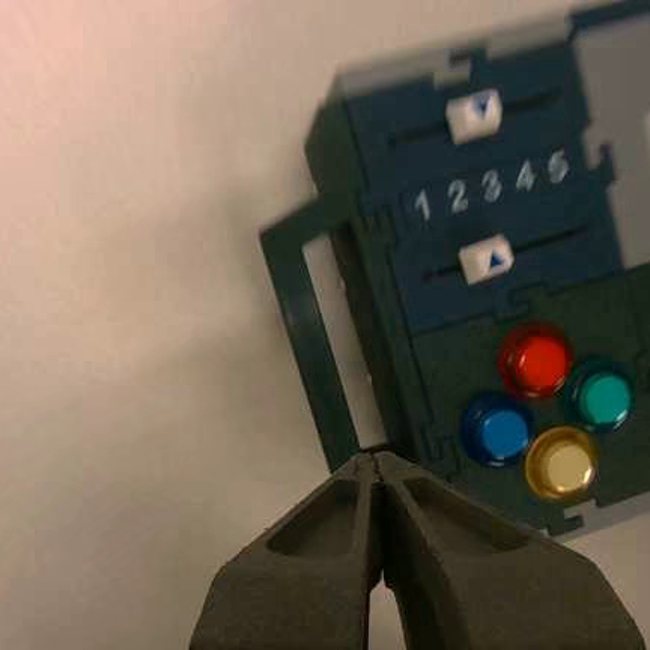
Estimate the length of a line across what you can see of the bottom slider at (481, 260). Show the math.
Actual size ≈ 2.0 cm
Opposite edges: (462, 267), (512, 251)
Size in the image = √((512 - 462)² + (267 - 251)²) = 52 px
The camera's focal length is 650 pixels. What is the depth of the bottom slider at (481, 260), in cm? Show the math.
Distance from the camera = focal length · actual size / size in the image = 650 · 2.0 / 52 = 25.0 cm
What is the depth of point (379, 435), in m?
0.35
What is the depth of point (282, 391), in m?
0.35
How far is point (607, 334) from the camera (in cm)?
27.9
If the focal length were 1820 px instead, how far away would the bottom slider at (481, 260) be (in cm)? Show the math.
Distance from the camera = focal length · actual size / size in the image = 1820 · 2.0 / 52 = 70.0 cm
